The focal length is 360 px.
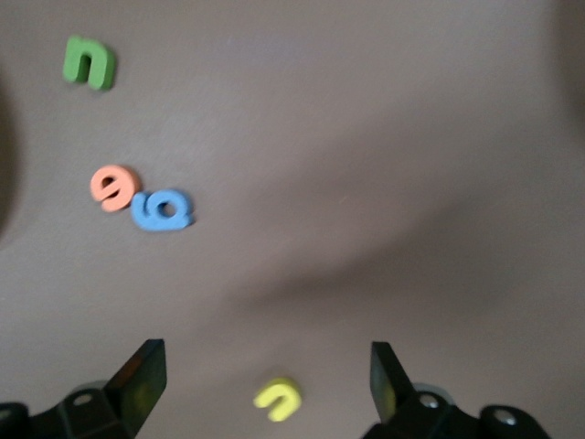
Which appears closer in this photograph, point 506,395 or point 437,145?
point 437,145

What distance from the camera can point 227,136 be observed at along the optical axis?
213mm

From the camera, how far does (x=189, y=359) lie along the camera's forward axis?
0.24 metres

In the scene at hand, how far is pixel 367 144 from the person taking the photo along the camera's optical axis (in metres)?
0.21

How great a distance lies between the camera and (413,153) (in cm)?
21.5

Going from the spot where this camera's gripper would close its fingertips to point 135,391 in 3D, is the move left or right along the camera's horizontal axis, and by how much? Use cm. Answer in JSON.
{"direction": "left", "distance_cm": 4.4}

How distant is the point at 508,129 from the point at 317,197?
4.82 inches

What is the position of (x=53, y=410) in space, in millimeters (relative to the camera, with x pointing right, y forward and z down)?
(-71, 104, 56)

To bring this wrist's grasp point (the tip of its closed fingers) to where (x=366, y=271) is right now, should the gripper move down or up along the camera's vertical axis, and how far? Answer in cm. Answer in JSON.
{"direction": "up", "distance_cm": 2.8}

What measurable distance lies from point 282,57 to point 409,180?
0.346 feet

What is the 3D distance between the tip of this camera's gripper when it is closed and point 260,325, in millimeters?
70

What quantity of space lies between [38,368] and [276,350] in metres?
0.16

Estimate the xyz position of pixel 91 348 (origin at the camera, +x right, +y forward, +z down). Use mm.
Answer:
(-136, 234, 86)

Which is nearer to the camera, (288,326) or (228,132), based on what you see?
(228,132)

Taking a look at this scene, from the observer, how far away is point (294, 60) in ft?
0.68

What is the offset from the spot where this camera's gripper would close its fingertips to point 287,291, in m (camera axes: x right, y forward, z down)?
(0.006, 0.065, -0.014)

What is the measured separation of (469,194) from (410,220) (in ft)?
0.13

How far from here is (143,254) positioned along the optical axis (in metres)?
0.22

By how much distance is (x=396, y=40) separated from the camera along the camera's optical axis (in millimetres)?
204

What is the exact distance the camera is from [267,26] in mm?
203

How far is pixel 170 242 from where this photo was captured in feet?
0.73

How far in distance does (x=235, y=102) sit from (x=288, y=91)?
0.106ft

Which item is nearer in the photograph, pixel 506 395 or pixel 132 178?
pixel 132 178

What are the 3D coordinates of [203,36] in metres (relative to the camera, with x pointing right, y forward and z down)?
(-0.053, 0.204, -0.107)

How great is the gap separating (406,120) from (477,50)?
0.06m
